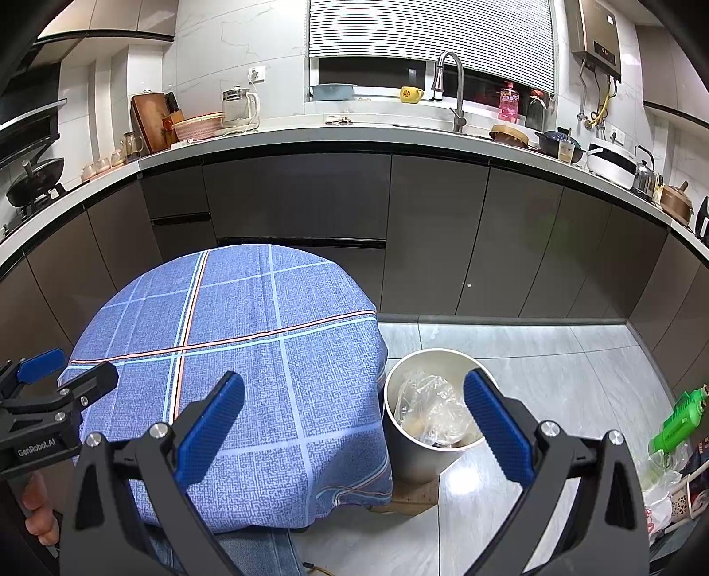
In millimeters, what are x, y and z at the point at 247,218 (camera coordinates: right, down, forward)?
(-401, -284, 928)

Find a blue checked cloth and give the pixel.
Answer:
(248, 355)

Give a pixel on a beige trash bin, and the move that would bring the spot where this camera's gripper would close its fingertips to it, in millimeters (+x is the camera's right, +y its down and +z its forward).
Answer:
[426, 448], offset (96, 173, 194)

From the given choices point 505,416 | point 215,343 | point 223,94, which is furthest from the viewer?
point 223,94

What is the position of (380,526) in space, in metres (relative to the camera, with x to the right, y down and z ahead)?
(0.069, 0.636, 0.546)

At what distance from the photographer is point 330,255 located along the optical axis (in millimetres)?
1014

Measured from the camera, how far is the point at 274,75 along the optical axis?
1.018 meters

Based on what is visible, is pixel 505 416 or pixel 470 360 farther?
pixel 470 360

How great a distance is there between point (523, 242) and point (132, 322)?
1212mm

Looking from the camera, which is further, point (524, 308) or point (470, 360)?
point (524, 308)

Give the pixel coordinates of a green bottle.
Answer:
(678, 417)

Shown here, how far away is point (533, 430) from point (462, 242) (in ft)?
3.168

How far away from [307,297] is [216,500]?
1.042 ft

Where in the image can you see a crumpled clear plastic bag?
(432, 410)

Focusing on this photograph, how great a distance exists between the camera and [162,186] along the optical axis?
0.841m

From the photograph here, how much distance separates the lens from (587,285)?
98.9 cm

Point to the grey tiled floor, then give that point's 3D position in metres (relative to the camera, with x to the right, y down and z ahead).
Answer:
[554, 377], at (0.865, 0.357, 0.914)

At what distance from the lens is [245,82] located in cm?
102.5

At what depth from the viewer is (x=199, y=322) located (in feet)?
1.236

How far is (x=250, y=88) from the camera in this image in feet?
3.449

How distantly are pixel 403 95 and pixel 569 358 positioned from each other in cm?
153.5

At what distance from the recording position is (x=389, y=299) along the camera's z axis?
1124 millimetres
